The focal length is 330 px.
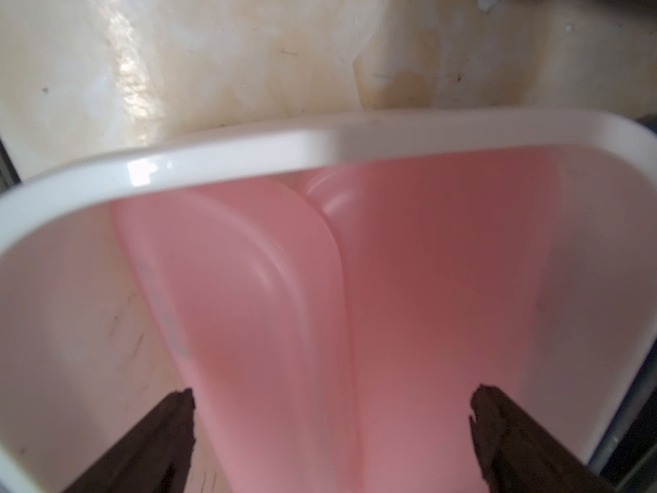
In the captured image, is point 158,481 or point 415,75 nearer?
point 158,481

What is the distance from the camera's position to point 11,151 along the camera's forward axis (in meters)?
0.100

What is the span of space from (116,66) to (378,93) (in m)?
0.080

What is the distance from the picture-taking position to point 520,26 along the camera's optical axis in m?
0.105

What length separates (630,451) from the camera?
0.586 ft

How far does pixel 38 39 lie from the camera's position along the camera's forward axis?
0.087 metres

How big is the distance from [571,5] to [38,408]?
7.31 inches

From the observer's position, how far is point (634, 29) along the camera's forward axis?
0.112 metres

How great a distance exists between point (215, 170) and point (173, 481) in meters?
0.082

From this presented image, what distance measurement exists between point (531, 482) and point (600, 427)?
0.178 ft

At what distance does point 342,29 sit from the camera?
98 mm

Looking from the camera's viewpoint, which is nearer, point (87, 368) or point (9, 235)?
point (9, 235)

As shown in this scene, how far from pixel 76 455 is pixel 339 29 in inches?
5.25

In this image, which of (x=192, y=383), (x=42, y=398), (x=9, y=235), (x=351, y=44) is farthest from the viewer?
(x=192, y=383)

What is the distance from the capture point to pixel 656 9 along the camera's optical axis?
10.8 cm

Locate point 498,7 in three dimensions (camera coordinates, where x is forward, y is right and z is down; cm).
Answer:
(10.2, 5.5, -7.1)

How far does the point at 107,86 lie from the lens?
9.5cm

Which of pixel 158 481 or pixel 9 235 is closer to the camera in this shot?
pixel 9 235

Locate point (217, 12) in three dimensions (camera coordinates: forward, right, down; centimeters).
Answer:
(9.1, -3.1, -6.2)

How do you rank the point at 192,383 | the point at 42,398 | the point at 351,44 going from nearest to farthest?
1. the point at 42,398
2. the point at 351,44
3. the point at 192,383

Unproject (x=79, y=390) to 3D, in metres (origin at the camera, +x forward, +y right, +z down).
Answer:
(0.093, -0.068, 0.037)

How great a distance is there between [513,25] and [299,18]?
0.231 ft

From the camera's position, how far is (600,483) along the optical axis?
6.4cm
